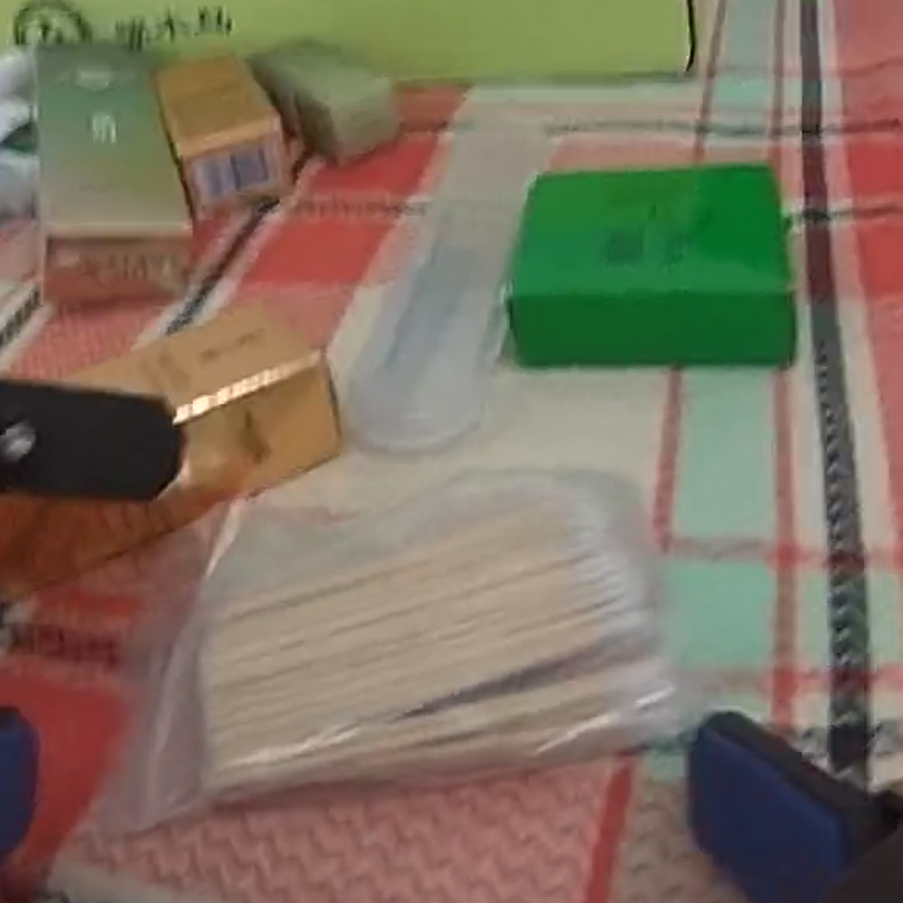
open gripper how much for the green box @ (634, 264)? Answer: 5.9 cm
Estimate the distance from the camera to the green box @ (634, 264). Answer: 23.7 cm
